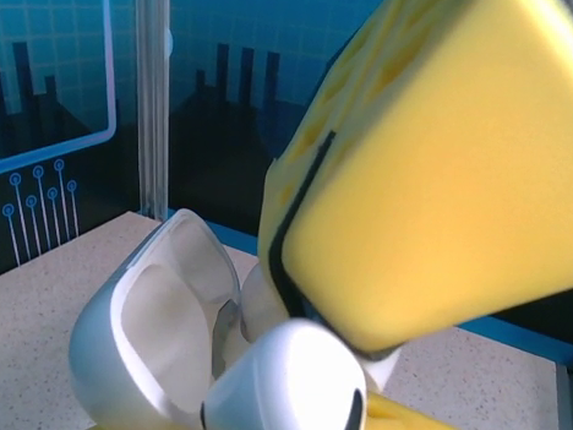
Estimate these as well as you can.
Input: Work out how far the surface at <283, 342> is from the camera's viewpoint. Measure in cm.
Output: 5.7 centimetres
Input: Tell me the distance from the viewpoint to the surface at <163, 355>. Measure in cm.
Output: 6.4 centimetres
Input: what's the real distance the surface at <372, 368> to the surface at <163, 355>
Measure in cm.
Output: 2.9 centimetres
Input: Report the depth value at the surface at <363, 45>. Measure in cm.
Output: 8.1 centimetres
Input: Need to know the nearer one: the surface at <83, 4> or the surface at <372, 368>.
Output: the surface at <372, 368>
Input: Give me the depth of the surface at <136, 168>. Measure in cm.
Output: 84.8 centimetres
